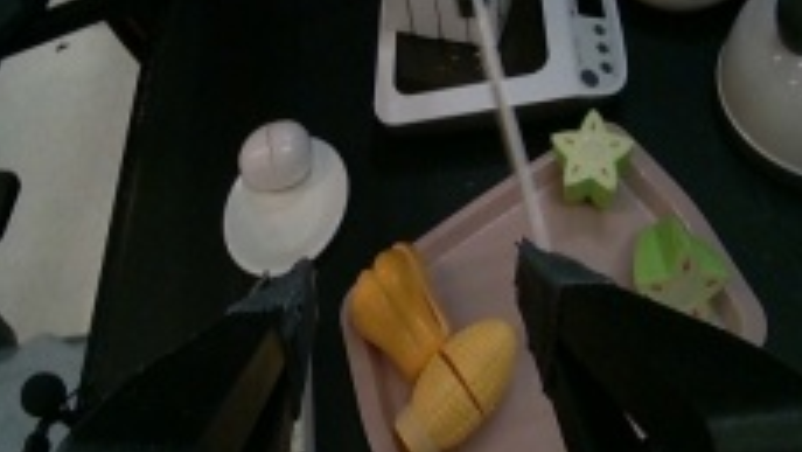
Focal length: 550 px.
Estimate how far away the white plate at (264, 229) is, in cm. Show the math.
Physical size: about 9.1 cm
Edge pixels: (229, 243), (346, 180)
Size in the image = sqrt((346 - 229)^2 + (243 - 180)^2) = 133 px
Distance = focal length * physical size / size in the image = 550 * 9.1 / 133 = 37.6 cm
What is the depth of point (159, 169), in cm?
46.4
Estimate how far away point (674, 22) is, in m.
0.410
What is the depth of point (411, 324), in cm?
30.8
